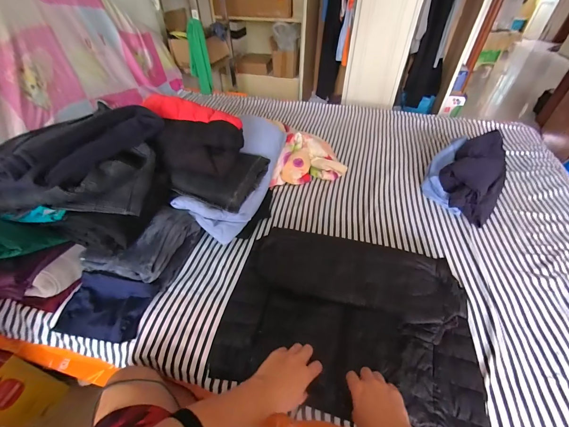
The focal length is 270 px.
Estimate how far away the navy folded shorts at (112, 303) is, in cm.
64.8
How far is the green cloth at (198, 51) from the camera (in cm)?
156.2
